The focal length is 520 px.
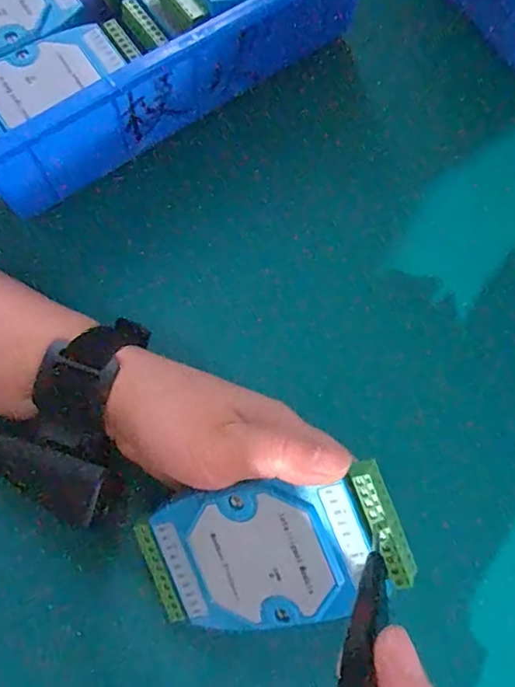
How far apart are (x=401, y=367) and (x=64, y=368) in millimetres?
319

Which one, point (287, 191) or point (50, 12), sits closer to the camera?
point (50, 12)

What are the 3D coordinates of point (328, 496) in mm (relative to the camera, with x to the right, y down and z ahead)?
(30, 64, 227)

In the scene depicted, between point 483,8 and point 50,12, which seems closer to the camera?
point 50,12

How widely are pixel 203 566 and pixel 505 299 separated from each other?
0.329 m

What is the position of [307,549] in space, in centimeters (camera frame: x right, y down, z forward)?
(2.2, 8.8, 23.5)

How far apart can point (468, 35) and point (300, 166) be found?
15.4cm

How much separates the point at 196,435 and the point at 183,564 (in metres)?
0.071

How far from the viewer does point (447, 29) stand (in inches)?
14.25

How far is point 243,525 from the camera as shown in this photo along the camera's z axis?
0.243 m

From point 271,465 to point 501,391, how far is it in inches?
11.77

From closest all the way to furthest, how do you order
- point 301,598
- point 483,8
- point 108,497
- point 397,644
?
point 397,644, point 301,598, point 108,497, point 483,8

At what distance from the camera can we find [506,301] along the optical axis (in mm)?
437

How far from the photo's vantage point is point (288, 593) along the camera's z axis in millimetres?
244

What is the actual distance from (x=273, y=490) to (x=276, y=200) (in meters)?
0.286

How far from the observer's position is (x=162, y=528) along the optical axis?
0.262m

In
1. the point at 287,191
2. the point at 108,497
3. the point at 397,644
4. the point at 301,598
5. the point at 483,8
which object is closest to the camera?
the point at 397,644

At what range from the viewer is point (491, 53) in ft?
1.190

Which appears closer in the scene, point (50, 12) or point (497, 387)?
point (50, 12)

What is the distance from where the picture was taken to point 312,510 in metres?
0.231

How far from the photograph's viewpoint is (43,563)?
30.2 centimetres

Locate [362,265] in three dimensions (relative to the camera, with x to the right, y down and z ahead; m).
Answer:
(0.097, -0.073, 0.476)

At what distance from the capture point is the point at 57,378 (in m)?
0.257
